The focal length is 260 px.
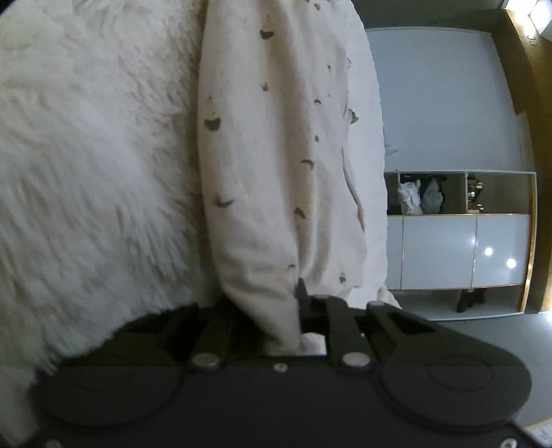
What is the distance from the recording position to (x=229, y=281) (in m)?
0.084

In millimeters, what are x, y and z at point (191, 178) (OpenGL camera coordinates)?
(-32, 20, -86)

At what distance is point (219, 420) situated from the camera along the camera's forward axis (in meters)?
0.040

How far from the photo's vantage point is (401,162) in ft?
6.668

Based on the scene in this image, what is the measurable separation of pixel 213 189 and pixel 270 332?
5.2cm

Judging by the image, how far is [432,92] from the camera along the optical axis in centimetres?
181.4

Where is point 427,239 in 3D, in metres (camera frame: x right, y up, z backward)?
(1.177, -0.035, -1.834)

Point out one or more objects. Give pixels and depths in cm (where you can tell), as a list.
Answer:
- cabinet [462,252]
- white fluffy blanket [86,155]
- pale wall [442,97]: 179.1 cm
- floor [483,338]
- garment [273,138]

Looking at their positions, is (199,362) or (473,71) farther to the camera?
(473,71)

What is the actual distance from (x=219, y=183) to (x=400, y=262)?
2.111m

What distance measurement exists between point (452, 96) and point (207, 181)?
104.59 inches

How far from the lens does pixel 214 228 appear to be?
0.083 m

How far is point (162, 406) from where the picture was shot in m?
0.041

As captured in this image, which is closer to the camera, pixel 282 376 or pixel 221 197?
pixel 282 376

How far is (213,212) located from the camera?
3.24 inches

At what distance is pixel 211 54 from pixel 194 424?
113mm

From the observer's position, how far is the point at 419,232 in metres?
1.856
